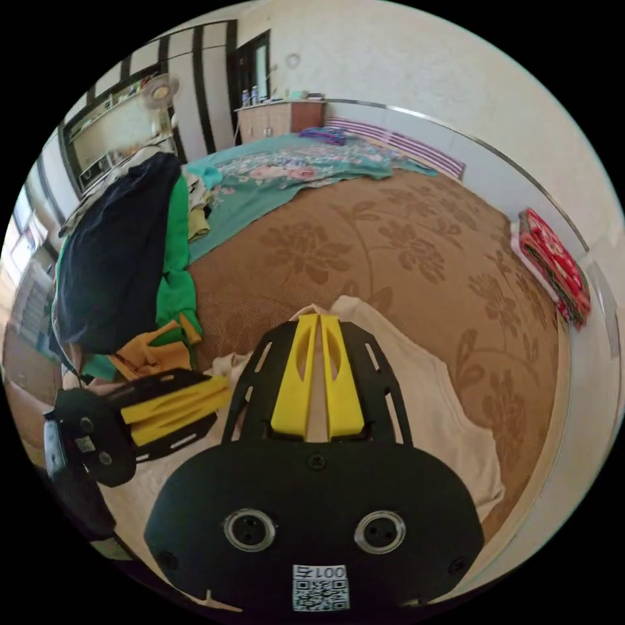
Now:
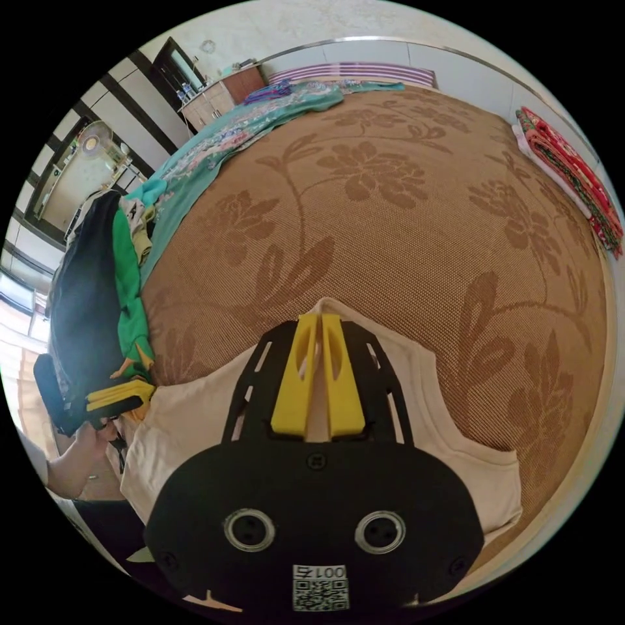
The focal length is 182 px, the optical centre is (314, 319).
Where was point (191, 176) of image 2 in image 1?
[262, 186]
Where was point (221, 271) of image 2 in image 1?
[303, 282]
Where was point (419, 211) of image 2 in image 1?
[439, 287]
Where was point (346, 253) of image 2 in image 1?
[399, 301]
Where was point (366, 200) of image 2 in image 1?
[410, 271]
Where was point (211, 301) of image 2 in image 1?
[293, 303]
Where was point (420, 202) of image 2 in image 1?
[440, 282]
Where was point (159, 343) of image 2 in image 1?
[215, 323]
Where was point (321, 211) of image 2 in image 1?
[383, 268]
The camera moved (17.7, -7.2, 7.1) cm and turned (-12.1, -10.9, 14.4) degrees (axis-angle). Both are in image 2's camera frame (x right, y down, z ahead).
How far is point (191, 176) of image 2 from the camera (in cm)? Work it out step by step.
Same point in image 1: (262, 186)
Lens distortion: too large to triangulate
Depth ≈ 40.1 cm
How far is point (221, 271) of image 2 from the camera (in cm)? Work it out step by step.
Same point in image 1: (303, 282)
Lens distortion: too large to triangulate
Depth ≈ 28.2 cm
